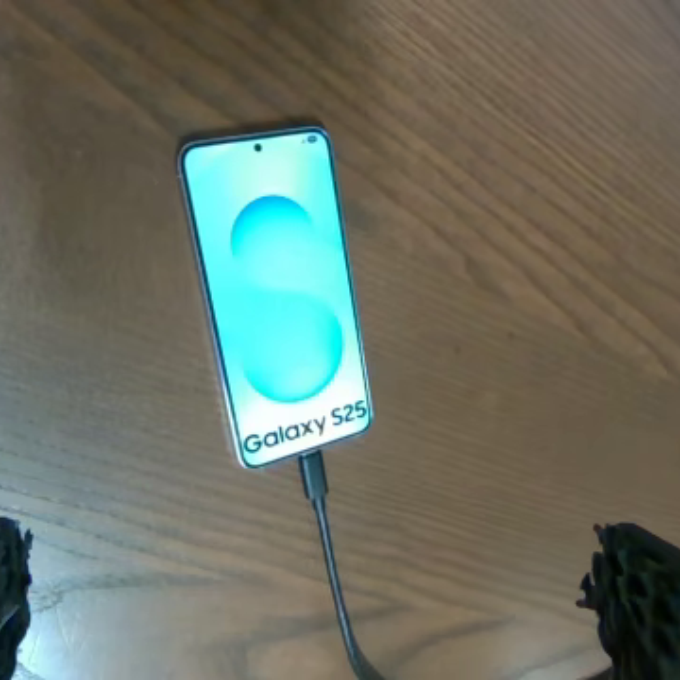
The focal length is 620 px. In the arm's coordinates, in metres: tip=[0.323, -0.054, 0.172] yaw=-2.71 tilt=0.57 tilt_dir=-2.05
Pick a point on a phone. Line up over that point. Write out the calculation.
Phone: pixel (259, 182)
Spot straight below the gripper: (109, 376)
Error right in the image ≈ 0.063 m
Error up in the image ≈ 0.081 m
Image right, in the arm's axes = (cos(yaw), sin(yaw)) = (cos(-2.71), sin(-2.71)) = (-0.908, -0.418)
Image up, in the arm's axes = (-sin(yaw), cos(yaw)) = (0.418, -0.908)
Move = error right · image right + error up · image up = 0.063 · (-0.908, -0.418) + 0.081 · (0.418, -0.908) = (-0.023, -0.100) m
Target = tip + move = (0.323, -0.054) + (-0.023, -0.100) = (0.300, -0.154) m
Distance to move = √((-0.023)² + (-0.100)²) = 0.103 m
Lined up before the move (within 0.02 m)? 0.103 ≥ 0.02, so no
